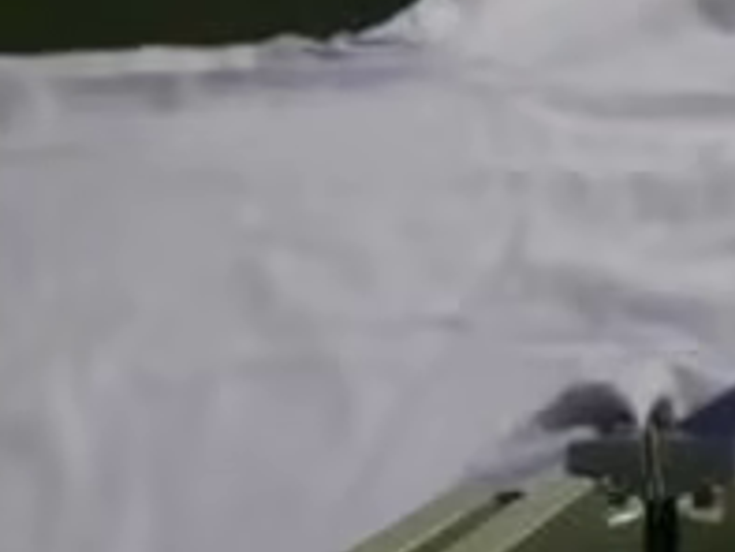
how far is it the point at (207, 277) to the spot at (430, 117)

approx. 11.2 centimetres

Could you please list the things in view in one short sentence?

There is a large piece of wrinkled, pale cloth-like material, a dark area behind it, and part of a gripper at the lower right.

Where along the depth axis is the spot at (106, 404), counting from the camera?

approx. 40.9 centimetres

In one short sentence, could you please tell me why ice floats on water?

Ice floats because it is less dense than liquid water.

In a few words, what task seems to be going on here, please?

Possibly handling cloth

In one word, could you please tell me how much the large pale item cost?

Unknown

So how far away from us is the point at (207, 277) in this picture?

approx. 44.9 centimetres

